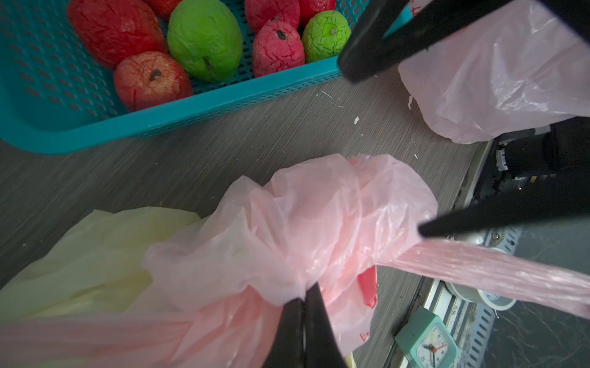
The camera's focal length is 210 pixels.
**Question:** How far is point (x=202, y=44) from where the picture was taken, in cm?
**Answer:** Roughly 19.5 centimeters.

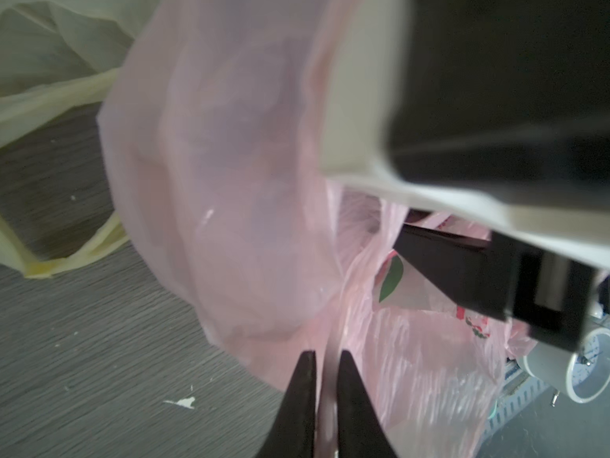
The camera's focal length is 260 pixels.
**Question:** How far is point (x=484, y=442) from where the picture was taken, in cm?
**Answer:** Roughly 31.4 centimeters.

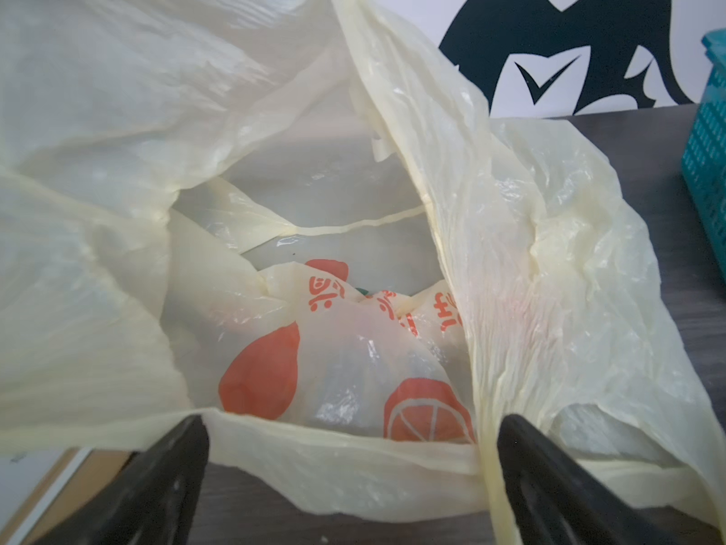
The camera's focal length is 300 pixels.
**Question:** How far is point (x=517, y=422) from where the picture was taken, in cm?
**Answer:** Roughly 9.2 centimeters.

